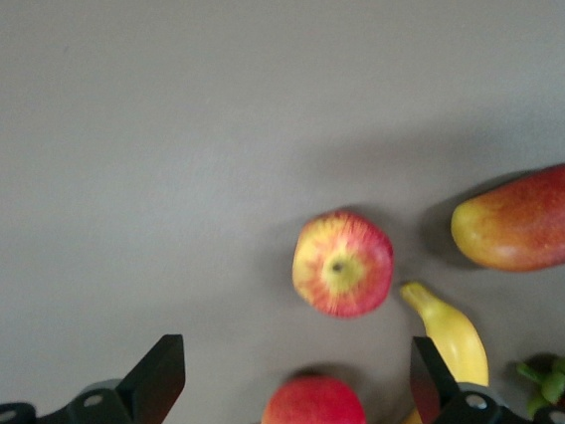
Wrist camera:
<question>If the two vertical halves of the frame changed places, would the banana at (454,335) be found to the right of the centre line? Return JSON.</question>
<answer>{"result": "no"}</answer>
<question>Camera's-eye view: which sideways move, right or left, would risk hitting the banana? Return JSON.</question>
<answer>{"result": "right"}</answer>
